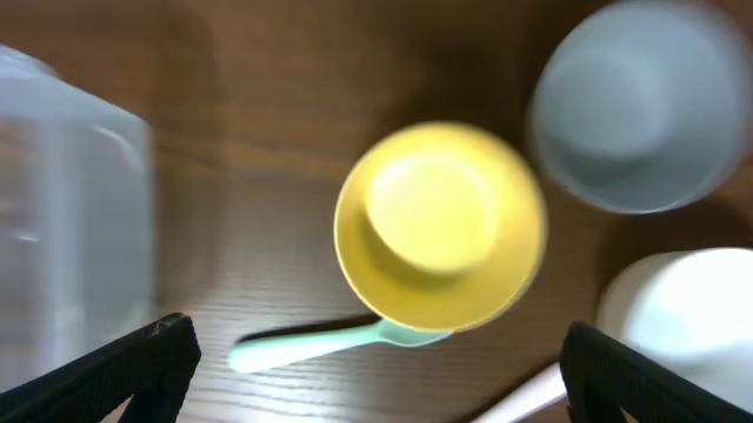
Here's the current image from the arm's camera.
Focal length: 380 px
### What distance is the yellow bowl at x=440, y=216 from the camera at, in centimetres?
From the lens, the yellow bowl at x=440, y=216 is about 25.7 cm away.

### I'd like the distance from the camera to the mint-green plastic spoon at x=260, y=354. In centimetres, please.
From where the picture was taken, the mint-green plastic spoon at x=260, y=354 is about 25.6 cm away.

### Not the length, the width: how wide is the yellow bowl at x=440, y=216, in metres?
A gripper closing on the yellow bowl at x=440, y=216 needs an opening of about 0.117 m.

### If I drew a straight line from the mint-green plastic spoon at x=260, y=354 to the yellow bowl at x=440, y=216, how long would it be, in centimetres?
Measured in 3D, the distance from the mint-green plastic spoon at x=260, y=354 to the yellow bowl at x=440, y=216 is 15.2 cm.

